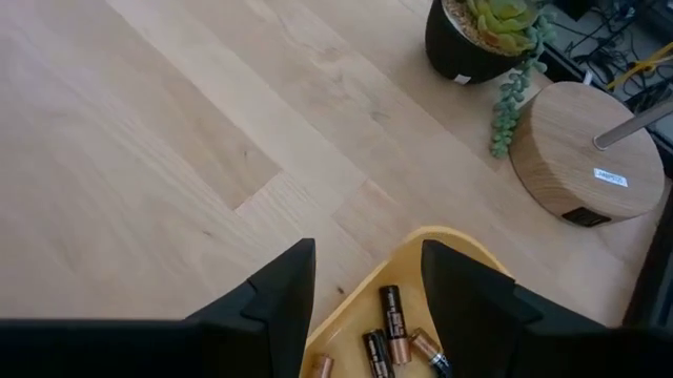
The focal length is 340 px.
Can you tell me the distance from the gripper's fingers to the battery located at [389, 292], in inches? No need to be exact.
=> ~5 inches
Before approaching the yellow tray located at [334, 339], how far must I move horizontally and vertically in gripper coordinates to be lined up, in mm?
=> 13 millimeters left and 111 millimeters down
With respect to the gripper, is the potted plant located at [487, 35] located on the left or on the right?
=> Right
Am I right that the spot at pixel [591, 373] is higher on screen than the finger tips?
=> No
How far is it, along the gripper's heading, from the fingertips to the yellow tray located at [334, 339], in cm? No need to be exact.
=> ~7 centimeters
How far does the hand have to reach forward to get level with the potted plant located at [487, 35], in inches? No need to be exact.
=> ~8 inches
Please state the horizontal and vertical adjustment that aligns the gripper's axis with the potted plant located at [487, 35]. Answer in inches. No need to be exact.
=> 4 inches right and 3 inches up
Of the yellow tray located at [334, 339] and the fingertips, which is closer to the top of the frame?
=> The fingertips
